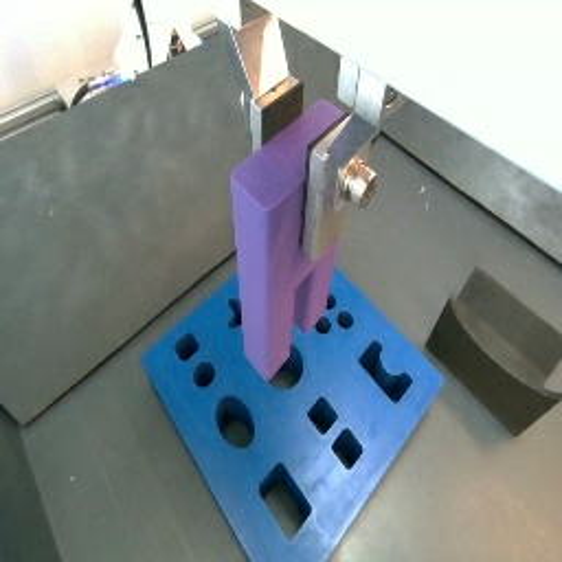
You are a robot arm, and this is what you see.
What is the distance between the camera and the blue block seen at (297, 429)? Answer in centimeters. Approximately 33.3 cm.
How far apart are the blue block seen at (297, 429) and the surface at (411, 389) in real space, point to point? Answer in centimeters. Approximately 12.3 cm.
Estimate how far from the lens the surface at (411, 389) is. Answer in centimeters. Approximately 35.3 cm.
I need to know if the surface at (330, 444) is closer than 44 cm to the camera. Yep.
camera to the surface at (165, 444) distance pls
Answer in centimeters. Approximately 37.4 cm.
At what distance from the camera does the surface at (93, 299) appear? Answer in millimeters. Approximately 395 mm.
